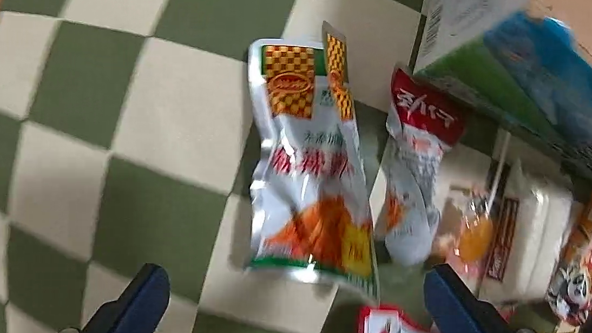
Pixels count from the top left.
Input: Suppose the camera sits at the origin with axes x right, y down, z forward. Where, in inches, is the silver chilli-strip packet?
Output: (0.4, 0.1, 7.1)
